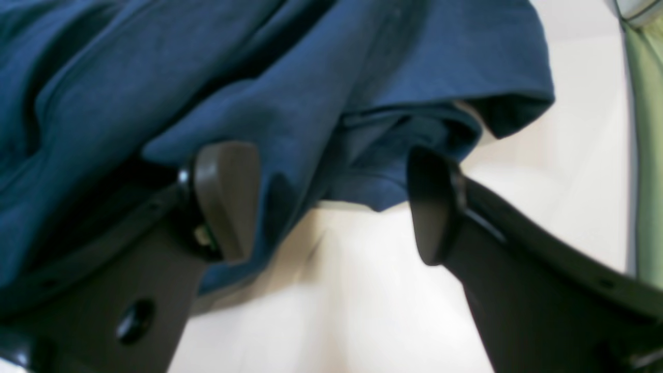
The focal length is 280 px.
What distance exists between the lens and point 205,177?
72mm

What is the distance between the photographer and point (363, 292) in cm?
16.2

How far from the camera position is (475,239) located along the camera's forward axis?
0.233 ft

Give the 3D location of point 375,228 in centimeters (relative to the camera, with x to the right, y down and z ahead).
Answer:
(2.6, 2.5, 17.0)

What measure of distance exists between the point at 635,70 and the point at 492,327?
0.280 metres

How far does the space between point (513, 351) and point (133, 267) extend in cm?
8.6

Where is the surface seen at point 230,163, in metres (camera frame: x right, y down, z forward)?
(-0.029, -0.007, 0.081)

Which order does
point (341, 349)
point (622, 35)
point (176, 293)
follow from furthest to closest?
point (622, 35) > point (341, 349) > point (176, 293)

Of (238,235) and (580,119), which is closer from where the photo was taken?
(238,235)

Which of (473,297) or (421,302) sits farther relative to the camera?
(421,302)

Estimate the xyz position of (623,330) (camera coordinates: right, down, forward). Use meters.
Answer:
(0.045, 0.022, 0.043)

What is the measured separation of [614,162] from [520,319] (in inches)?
8.65

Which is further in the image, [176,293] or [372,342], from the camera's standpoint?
[372,342]

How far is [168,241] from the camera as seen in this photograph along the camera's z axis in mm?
71

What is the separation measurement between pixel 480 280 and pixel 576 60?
0.786 feet

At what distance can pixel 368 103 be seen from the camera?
14.9 centimetres

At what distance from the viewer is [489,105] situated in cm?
19.0

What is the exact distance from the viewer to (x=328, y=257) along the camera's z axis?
163mm

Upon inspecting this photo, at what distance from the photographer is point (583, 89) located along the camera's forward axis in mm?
210

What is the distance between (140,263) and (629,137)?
305 mm

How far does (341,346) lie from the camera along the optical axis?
0.155 metres

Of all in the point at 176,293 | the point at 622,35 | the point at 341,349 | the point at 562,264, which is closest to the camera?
the point at 562,264
